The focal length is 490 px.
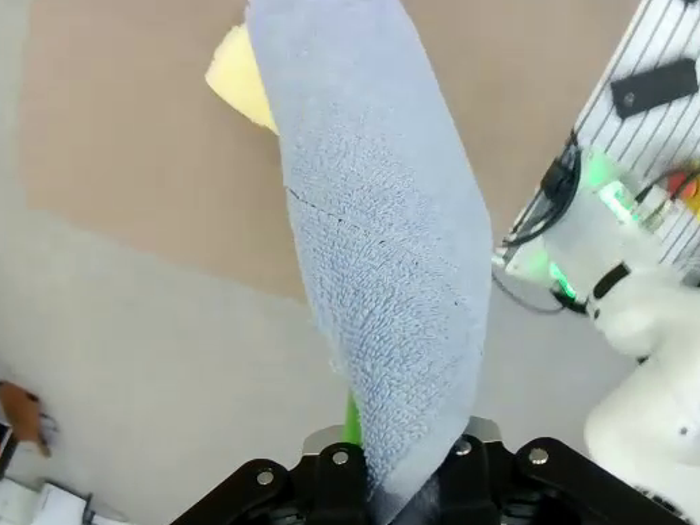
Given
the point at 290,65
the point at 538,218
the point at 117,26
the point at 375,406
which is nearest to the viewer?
the point at 375,406

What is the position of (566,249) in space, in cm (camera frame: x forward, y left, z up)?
(64.6, -30.5, 1.8)

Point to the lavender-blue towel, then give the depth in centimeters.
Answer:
(378,240), 12.1 centimeters

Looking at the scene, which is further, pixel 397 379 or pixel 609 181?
pixel 609 181

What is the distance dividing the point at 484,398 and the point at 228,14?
5.593ft

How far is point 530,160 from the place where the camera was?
52.5 cm

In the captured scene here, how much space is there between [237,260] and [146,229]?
111 mm

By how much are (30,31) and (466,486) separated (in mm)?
519

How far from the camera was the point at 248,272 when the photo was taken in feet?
1.856

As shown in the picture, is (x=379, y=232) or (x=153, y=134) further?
(x=153, y=134)

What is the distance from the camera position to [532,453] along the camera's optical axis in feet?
0.334

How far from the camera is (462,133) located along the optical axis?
1.646ft

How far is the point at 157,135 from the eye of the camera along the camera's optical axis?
1.509ft

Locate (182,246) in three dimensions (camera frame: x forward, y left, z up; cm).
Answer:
(53.6, 19.1, 1.8)

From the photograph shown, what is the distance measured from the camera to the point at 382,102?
13.8 cm

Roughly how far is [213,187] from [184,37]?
0.161 meters

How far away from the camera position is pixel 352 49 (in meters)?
0.146

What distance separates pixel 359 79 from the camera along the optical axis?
141 mm
